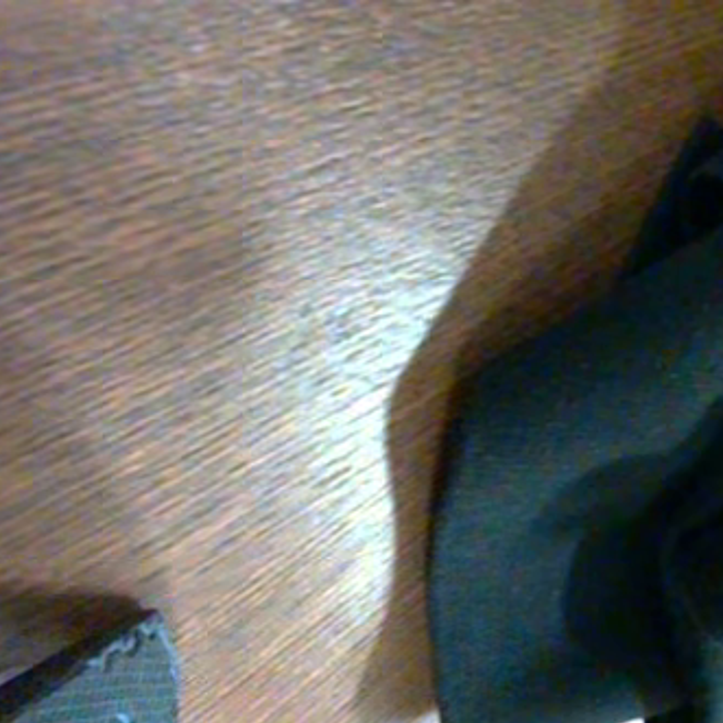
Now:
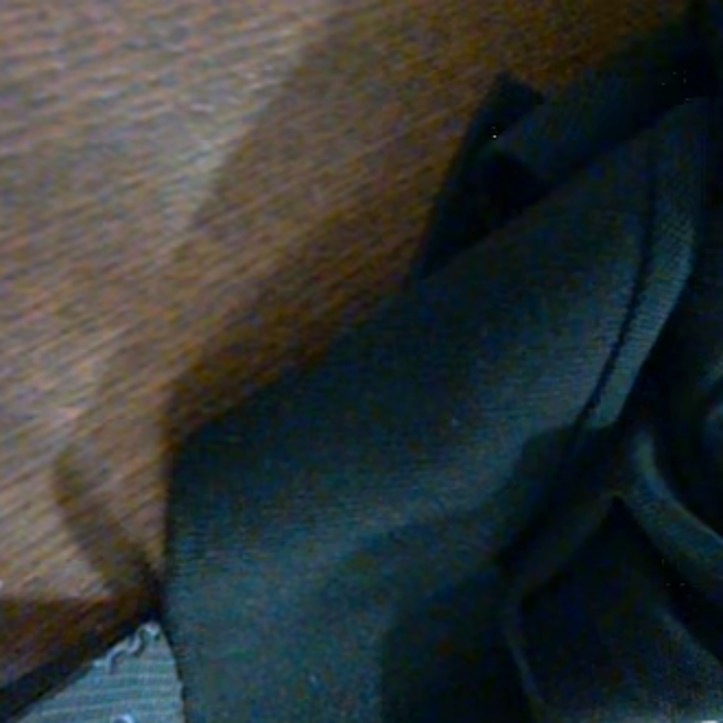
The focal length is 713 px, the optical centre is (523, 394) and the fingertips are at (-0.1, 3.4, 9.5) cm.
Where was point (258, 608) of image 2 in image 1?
[497, 518]
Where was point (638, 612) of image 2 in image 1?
out of view
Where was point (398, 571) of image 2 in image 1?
[599, 497]
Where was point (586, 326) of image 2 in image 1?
out of view
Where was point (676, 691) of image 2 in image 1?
out of view
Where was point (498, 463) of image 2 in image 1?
[691, 416]
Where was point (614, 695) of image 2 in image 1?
out of view
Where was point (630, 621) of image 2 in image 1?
out of view
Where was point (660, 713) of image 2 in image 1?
out of view
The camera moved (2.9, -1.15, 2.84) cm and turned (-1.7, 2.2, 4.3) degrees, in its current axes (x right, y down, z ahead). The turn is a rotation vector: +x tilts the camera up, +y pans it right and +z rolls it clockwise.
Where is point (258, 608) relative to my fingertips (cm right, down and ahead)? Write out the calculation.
Match in image 1: (497, 518)
Lens distortion: small
With the camera's turn undone = (497, 518) rotated by (1.7, -2.2, -4.3) degrees = (478, 499)
Shift in x = 478 - 258 = 220 px
Pixels from centre = 478 - 523 = -45 px
Depth = (focal length * move right - pixels from centre * move ahead) / shift = (713 * 2.9 - (-45) * 2.84) / 220 = (2067.7 - (-127.8)) / 220 = 2195.5 / 220 = 10.0 cm
Right of the camera = (x - centre x) * depth / focal length = (258 - 523) * 10.0 / 713 = -3.7 cm
Down from the camera = (y - centre y) * depth / focal length = (608 - 394) * 10.0 / 713 = 3.0 cm
From the fingertips = (right, down, depth) - fingertips = (-3.7, 3.0, 10.0) - (-0.1, 3.4, 9.5) = (-3.6, -0.4, 0.5) cm
Between the fingers? maybe
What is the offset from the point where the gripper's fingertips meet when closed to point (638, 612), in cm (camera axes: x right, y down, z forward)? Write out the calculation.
Match in image 1: out of view, so can't triangulate
Estimated depth ~ 11.0 cm
Right of the camera = (x - centre x) * depth / focal length = (638 - 523) * 11.0 / 713 = 1.8 cm
Down from the camera = (y - centre y) * depth / focal length = (612 - 394) * 11.0 / 713 = 3.4 cm
From the fingertips = (right, down, depth) - fingertips = (1.8, 3.4, 11.0) - (-0.1, 3.4, 9.5) = (1.9, 0.0, 1.5) cm
Between the fingers? maybe
